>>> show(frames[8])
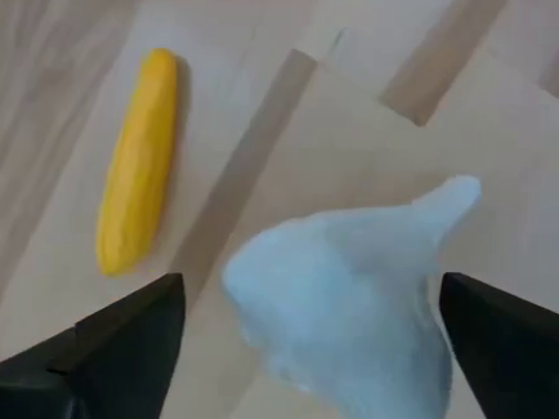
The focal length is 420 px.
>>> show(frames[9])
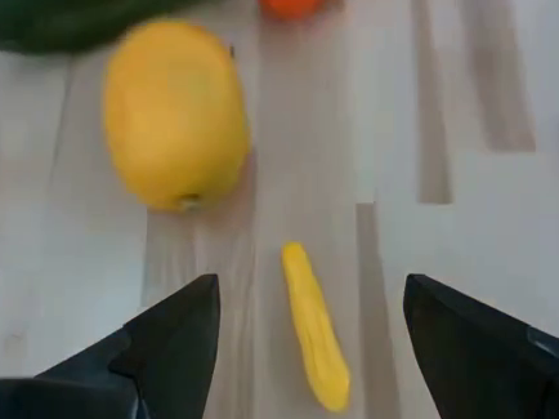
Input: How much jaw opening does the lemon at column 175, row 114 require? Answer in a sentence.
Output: The estimated width of the lemon at column 175, row 114 is 4.8 centimetres.
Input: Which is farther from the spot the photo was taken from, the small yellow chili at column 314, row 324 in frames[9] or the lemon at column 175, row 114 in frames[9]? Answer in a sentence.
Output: Depth comparison of the small yellow chili at column 314, row 324 in frames[9] and the lemon at column 175, row 114 in frames[9]: the farther is the small yellow chili.
